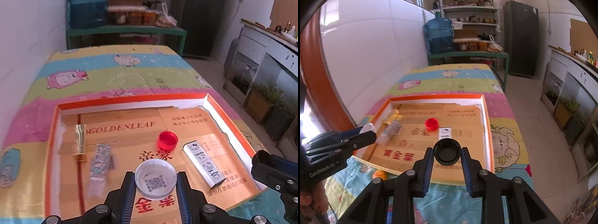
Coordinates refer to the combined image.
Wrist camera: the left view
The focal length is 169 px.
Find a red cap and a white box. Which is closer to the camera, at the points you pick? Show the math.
Red cap: at (167, 140), depth: about 26.4 cm
White box: at (204, 164), depth: about 23.2 cm
Compare the depths: 23.2 < 26.4
Closer to the camera: white box
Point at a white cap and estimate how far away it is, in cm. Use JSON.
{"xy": [155, 181], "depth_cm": 11.9}
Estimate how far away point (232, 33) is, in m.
1.827
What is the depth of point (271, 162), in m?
0.162
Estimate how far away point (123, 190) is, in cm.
9.6
